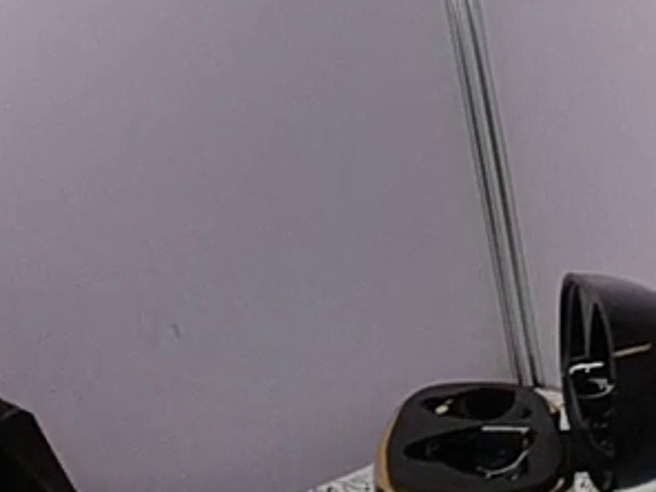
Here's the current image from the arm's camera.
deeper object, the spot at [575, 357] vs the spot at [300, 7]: spot at [300, 7]
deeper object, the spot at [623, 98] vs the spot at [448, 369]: spot at [448, 369]
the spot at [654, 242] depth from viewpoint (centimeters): 75.0
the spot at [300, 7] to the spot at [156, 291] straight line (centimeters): 35.9
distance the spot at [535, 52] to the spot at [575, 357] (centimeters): 81.9
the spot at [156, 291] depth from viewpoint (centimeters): 79.9
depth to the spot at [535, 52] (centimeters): 84.7
